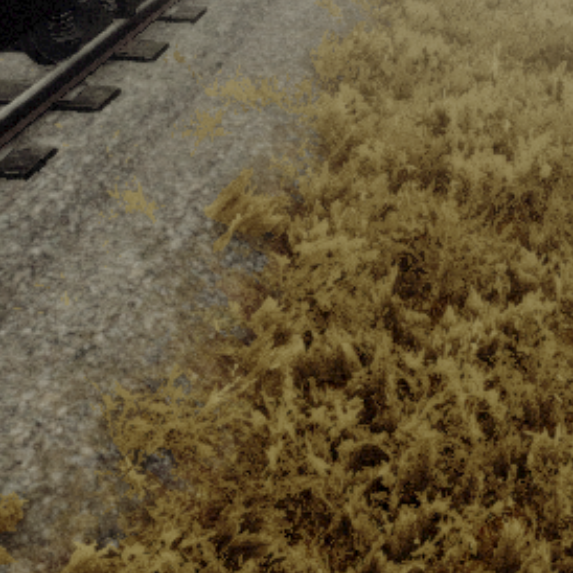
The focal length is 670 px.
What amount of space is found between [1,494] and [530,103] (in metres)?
5.45

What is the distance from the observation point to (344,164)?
576 cm

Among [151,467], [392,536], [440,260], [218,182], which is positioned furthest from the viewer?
[218,182]

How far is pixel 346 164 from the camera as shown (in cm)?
576

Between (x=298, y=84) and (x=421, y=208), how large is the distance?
2.51 m

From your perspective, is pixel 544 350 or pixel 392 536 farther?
pixel 544 350

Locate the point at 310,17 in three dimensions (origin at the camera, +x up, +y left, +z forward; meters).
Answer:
(3.22, -0.30, 7.69)

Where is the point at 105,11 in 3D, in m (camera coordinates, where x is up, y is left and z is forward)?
(2.50, 1.59, 6.08)

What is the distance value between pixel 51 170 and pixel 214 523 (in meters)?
2.97

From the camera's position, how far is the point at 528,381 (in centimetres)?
388

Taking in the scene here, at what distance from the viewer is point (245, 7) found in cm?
779

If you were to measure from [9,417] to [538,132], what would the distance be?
169 inches

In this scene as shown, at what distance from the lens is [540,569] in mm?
3106

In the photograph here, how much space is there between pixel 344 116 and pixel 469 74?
194cm

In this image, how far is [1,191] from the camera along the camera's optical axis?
516 cm

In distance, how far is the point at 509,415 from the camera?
12.6 feet

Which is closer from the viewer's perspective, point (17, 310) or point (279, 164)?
point (17, 310)

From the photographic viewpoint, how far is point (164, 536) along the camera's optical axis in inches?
126

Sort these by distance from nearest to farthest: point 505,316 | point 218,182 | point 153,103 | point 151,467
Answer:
point 151,467
point 505,316
point 218,182
point 153,103

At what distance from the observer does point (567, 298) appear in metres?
4.33

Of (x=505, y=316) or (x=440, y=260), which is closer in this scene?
(x=505, y=316)

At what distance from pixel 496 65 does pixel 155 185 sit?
3.84m

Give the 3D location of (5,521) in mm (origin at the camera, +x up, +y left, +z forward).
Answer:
(-1007, 1202, 3350)
